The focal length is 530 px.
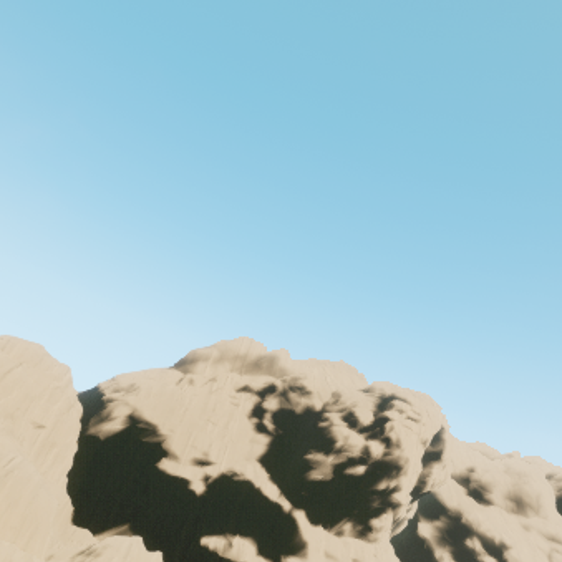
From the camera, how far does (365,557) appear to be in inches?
1989

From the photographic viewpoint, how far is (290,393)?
2540 inches

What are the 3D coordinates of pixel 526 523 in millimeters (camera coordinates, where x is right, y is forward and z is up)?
(33840, 71382, -33633)

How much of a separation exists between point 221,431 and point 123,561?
21.1 metres

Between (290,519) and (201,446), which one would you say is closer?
(290,519)

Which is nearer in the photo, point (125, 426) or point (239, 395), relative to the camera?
point (125, 426)

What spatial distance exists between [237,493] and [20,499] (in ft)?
75.9

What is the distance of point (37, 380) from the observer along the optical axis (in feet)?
169

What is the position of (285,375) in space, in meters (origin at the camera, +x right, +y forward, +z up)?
(0.85, 69.59, -12.74)

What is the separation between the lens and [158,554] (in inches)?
1780

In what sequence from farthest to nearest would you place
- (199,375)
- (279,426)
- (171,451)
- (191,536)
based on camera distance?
(199,375), (279,426), (171,451), (191,536)

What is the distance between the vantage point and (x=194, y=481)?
5381 centimetres

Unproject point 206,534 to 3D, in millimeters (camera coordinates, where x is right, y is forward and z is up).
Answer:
(-6864, 50731, -24164)

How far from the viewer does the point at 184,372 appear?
68447 millimetres

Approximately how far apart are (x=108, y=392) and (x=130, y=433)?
20.8 ft

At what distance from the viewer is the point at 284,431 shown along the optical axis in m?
61.6

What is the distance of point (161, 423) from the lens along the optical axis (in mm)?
55527

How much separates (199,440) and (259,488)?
26.8ft

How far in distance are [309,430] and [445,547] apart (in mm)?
25560

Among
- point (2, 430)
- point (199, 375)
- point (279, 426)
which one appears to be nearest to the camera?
point (2, 430)

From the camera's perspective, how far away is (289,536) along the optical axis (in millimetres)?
50913

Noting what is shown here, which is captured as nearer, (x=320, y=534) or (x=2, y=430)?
(x=2, y=430)

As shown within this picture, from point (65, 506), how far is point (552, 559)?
5718 centimetres
